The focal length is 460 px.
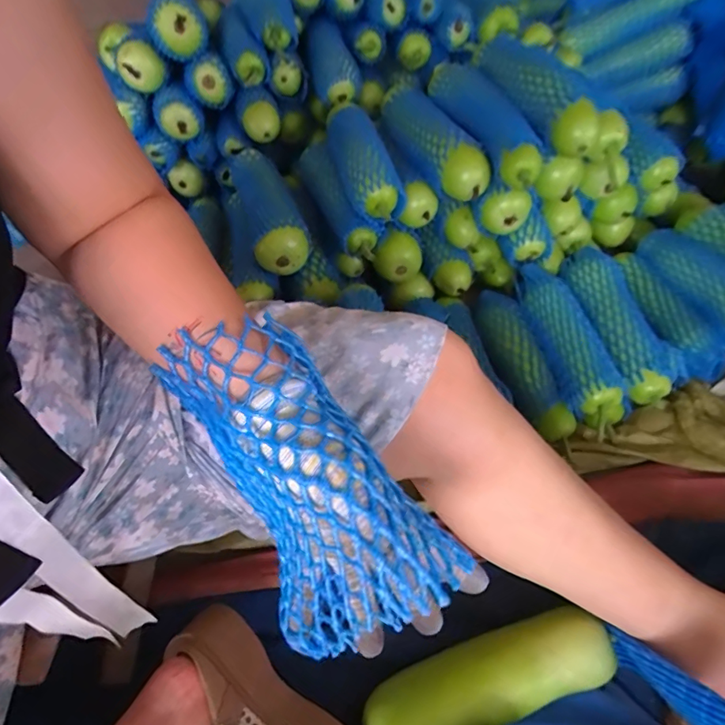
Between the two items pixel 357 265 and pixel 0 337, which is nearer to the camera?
pixel 0 337

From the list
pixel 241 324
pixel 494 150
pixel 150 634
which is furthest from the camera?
pixel 494 150

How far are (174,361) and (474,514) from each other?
26.1 cm

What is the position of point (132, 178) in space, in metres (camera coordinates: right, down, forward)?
(-0.145, -0.116, 0.289)

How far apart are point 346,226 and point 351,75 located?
277mm

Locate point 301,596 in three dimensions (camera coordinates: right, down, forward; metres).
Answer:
(-0.035, 0.135, 0.265)

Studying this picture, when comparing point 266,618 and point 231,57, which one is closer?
point 266,618

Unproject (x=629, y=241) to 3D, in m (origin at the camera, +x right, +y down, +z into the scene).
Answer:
(0.454, -0.205, 0.778)

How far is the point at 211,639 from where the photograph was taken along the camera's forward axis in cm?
43.9

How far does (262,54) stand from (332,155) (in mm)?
201

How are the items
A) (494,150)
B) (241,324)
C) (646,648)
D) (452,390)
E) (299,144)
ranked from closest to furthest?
(241,324) < (452,390) < (646,648) < (494,150) < (299,144)

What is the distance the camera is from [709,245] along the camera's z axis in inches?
27.22

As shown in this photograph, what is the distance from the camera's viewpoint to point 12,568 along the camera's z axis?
10.92 inches

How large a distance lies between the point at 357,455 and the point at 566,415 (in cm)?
45.1

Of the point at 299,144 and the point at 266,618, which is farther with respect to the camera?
the point at 299,144

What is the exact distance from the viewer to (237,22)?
73.1 cm

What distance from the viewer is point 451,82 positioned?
68.9 cm

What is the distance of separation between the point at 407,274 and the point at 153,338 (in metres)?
0.458

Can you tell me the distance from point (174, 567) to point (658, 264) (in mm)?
838

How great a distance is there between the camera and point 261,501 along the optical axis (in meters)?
0.272

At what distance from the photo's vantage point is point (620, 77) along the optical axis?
0.981m

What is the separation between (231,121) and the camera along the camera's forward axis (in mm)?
767

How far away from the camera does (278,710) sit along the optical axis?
0.406m
